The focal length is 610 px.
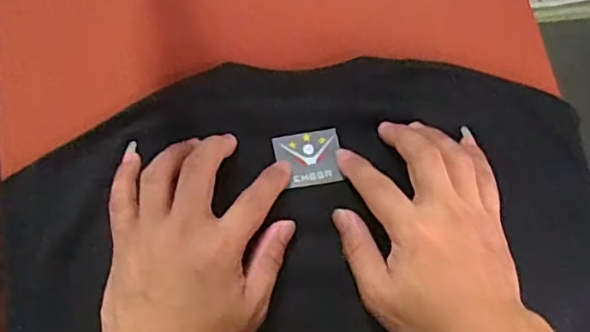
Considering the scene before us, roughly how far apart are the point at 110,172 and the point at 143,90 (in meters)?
0.067

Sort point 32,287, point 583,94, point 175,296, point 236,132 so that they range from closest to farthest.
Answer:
point 175,296 → point 32,287 → point 236,132 → point 583,94

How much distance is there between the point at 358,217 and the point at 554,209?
140 millimetres

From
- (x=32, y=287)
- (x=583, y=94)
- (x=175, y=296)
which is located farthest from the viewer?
(x=583, y=94)

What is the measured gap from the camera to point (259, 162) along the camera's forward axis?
1.392ft

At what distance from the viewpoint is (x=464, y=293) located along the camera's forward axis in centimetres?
35.4

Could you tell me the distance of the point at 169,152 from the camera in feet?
1.293

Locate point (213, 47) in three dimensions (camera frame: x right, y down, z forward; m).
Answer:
(-0.060, -0.087, 0.450)

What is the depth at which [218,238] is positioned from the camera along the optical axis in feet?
1.189

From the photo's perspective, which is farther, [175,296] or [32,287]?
[32,287]

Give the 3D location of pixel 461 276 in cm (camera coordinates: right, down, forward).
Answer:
(9.8, 6.5, 35.7)

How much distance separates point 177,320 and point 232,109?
0.150 meters

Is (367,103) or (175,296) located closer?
(175,296)

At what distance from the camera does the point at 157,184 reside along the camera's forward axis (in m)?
0.377

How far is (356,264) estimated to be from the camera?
389mm

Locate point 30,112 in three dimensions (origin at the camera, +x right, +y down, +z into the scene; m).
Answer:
(-0.179, -0.036, 0.417)

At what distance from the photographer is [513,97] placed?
0.440m

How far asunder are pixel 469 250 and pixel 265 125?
16.2 cm

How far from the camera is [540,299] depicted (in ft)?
1.296

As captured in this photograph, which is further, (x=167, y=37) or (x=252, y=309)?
(x=167, y=37)

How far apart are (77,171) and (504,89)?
30.5 centimetres

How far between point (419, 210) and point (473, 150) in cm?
8.2

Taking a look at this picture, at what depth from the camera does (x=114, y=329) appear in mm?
357
